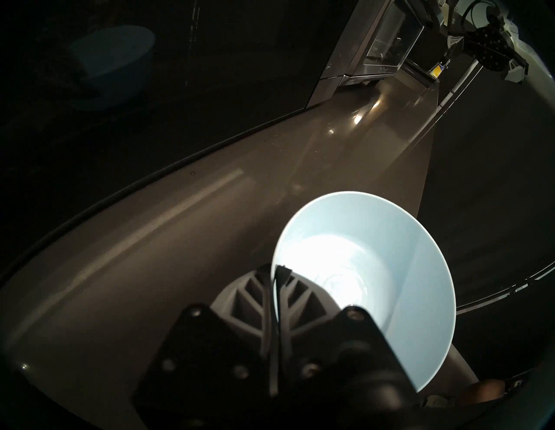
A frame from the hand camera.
pixel (165,55) distance to camera:
3.6 inches
distance between pixel (196,214) and the bowl at pixel (375,269):
5.7 inches
pixel (196,214) depth estimate:
6.0 inches
closest to lens, the bowl at pixel (375,269) or pixel (107,323):
Pixel (107,323)
viewer distance to pixel (149,243):
5.1 inches
pixel (360,79) minus pixel (131,255) depth:
10.0 inches
